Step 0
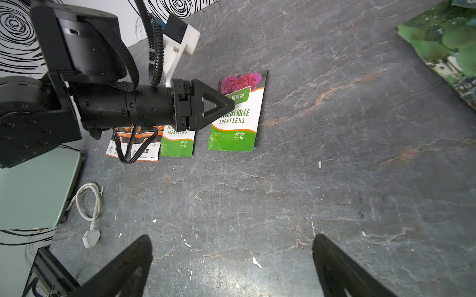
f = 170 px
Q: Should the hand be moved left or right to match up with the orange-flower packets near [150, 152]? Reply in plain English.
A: Left.
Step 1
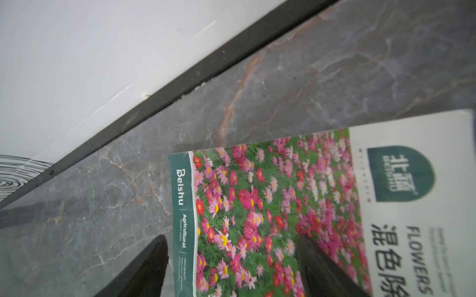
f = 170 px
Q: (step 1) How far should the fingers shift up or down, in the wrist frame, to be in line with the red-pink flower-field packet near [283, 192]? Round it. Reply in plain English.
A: Offset is 2 centimetres up.
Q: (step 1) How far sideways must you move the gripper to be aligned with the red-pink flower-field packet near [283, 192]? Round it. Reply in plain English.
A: Roughly 3 centimetres right for the red-pink flower-field packet near [283, 192].
